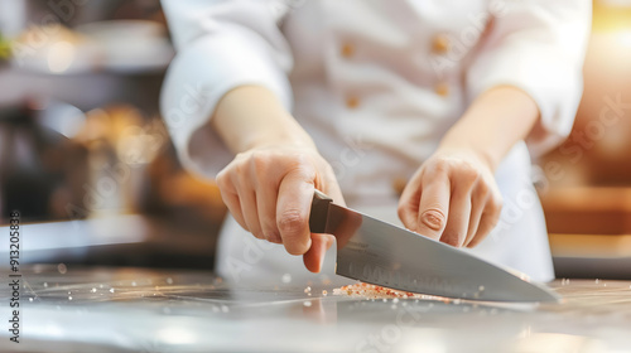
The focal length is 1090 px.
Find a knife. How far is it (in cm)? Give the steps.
Pixel: (415, 259)
Endpoints: (309, 223), (559, 299)
Apparent size = √((559 - 309)² + (299 - 223)²) = 261 px
True size ≈ 22.0 cm
Distance from the camera = focal length × true size / apparent size = 1090 × 22.0 / 261 = 91.9 cm
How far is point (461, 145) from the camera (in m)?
1.059
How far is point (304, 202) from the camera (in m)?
0.915
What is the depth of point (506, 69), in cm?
118.7
